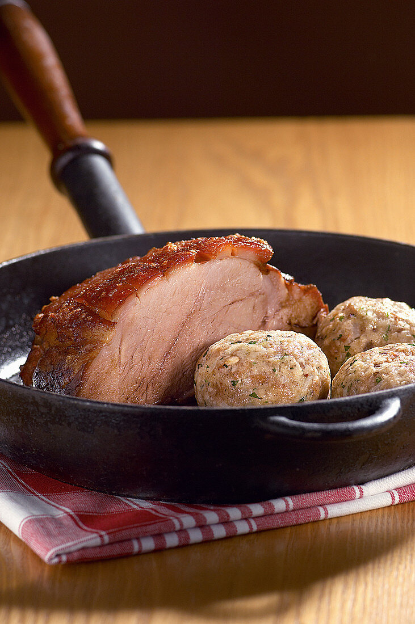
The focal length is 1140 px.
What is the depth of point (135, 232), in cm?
82.7
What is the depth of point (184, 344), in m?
0.672
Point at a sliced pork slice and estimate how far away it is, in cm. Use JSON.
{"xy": [163, 319], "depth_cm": 65.5}
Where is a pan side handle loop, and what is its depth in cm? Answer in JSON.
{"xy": [338, 428], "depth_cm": 51.3}
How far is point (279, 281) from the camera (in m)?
0.698
